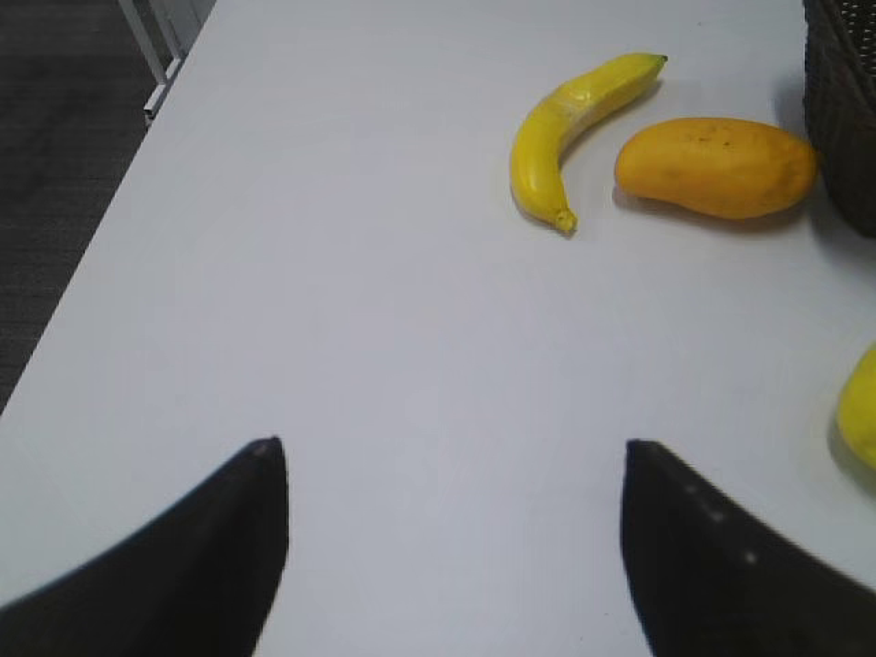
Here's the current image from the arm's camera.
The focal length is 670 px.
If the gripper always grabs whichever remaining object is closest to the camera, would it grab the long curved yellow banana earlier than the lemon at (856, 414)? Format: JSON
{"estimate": "no"}

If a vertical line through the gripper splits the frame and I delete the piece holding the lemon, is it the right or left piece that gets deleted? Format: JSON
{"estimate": "right"}

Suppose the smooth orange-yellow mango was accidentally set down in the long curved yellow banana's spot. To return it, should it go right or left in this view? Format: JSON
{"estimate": "right"}

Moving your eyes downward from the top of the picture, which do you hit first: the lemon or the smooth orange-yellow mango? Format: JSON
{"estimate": "the smooth orange-yellow mango"}

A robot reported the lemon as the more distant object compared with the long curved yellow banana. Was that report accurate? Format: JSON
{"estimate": "no"}

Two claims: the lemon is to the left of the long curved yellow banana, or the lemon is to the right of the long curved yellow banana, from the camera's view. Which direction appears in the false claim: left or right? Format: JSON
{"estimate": "left"}

